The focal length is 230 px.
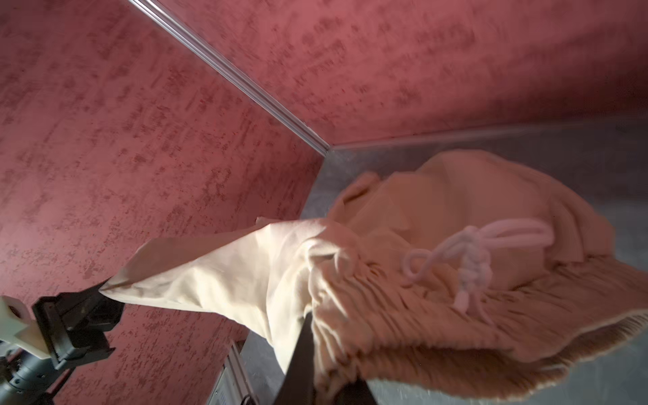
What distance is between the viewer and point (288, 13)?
1.359 feet

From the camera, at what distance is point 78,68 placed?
516mm

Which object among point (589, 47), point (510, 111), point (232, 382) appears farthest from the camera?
point (232, 382)

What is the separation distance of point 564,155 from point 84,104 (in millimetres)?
939

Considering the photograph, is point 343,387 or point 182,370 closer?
point 343,387

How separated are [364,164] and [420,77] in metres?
0.281

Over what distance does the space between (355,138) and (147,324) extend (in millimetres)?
801

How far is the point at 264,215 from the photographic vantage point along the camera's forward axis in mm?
800

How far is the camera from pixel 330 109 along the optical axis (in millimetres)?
650

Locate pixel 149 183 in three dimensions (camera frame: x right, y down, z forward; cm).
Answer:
(-45.8, -3.3, 60.9)

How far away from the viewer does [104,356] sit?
31.0 centimetres

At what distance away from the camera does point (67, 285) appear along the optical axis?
1.768 feet

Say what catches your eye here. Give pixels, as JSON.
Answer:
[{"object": "white drawstring", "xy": [470, 252]}]

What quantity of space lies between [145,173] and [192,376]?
23.75 inches

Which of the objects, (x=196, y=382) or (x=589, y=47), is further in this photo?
(x=196, y=382)

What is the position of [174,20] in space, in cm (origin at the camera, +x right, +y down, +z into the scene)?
(-37.7, -42.6, 58.5)

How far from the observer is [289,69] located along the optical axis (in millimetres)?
568

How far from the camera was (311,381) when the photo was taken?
0.206ft
